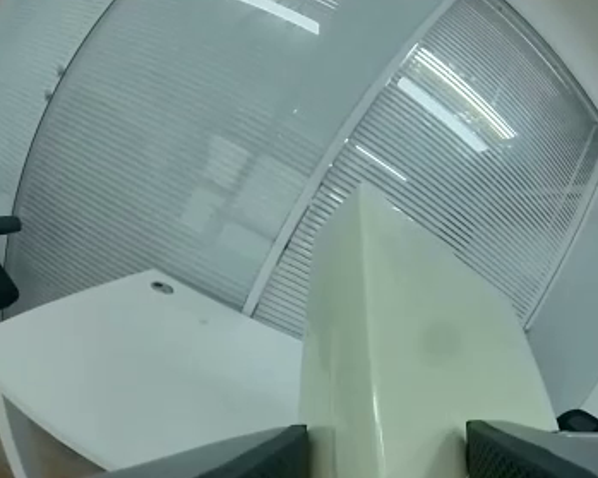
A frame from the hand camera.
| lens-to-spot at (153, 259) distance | 83.1 cm. |
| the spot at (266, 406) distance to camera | 42.9 cm. |
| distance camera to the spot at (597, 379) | 76.6 cm. |
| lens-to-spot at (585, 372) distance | 77.0 cm. |
